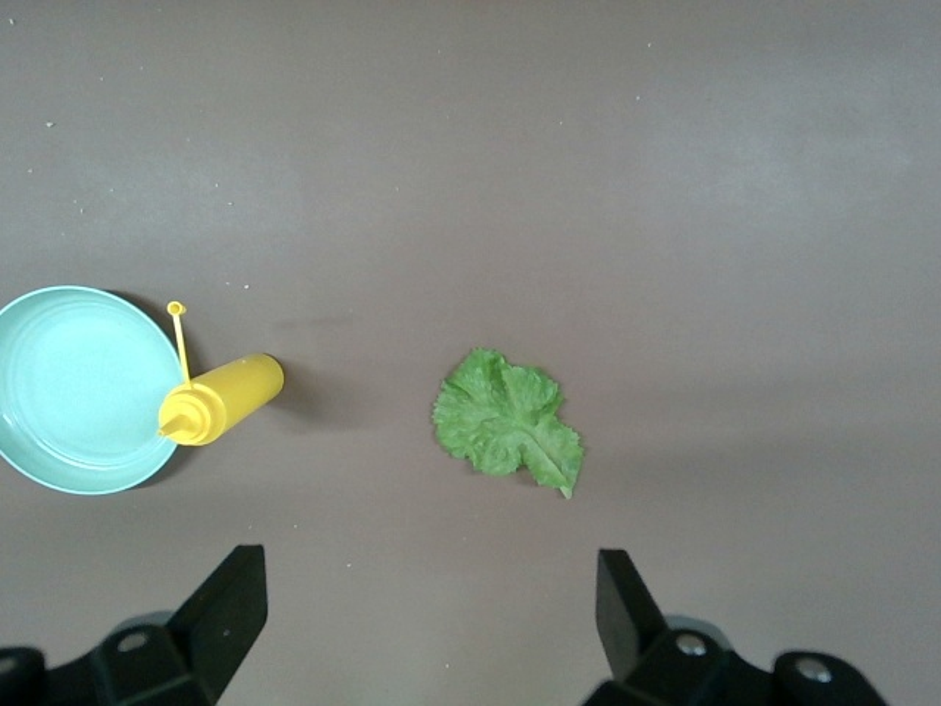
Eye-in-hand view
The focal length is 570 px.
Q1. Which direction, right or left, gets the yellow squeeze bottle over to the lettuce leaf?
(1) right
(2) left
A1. 1

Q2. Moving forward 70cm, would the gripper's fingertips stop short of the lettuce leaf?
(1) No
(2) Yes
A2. 1

